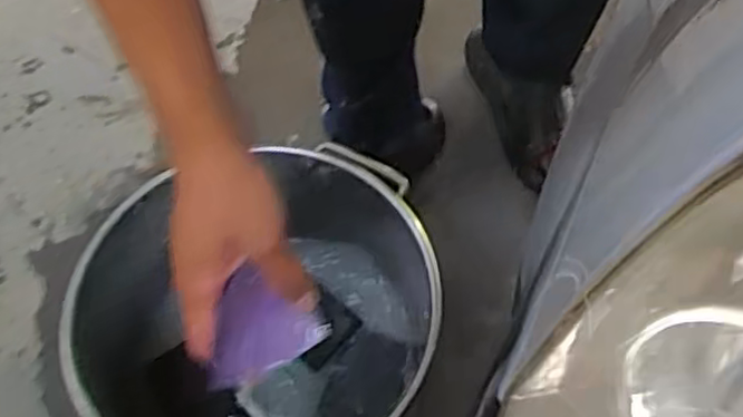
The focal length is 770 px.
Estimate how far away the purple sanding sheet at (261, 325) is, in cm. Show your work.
Endpoints: (247, 261), (247, 382)
Real span ≈ 7.2 cm
Span in the image = 382 - 261 = 121 px
Depth = focal length × real span / span in the image = 770 × 7.2 / 121 = 45.8 cm
